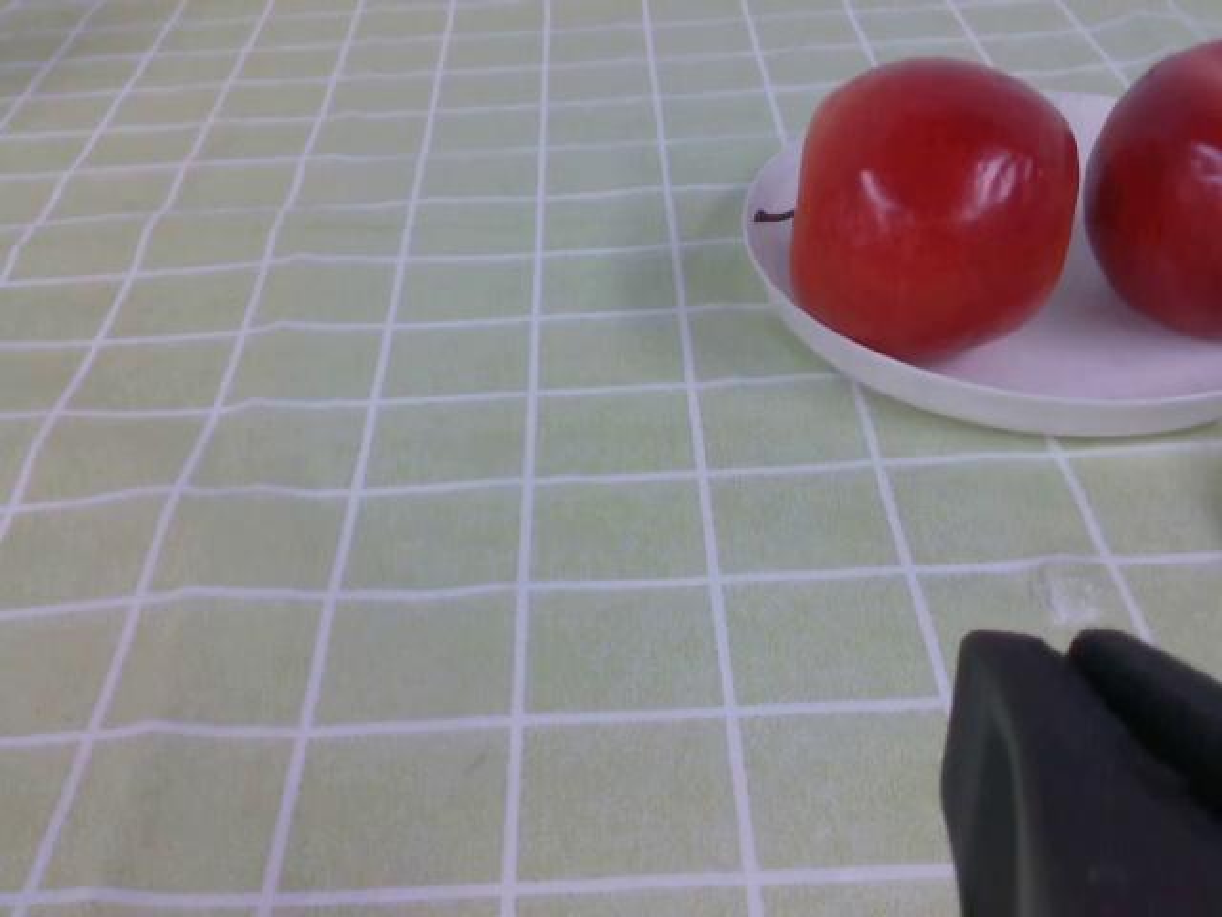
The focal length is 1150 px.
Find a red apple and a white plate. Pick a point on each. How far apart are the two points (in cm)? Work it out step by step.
Red apple: at (1152, 190), depth ≈ 31.6 cm
White plate: at (1089, 367), depth ≈ 34.0 cm
Difference in the image plane ≈ 4.7 cm
Depth difference = 34.0 − 31.6 = 2.4 cm
Straight-line distance = √(difference in the image plane² + depth difference²) = √(4.7² + 2.4²) = 5.3 cm
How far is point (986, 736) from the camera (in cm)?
10.1
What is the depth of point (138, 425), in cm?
35.0
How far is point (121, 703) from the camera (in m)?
0.273
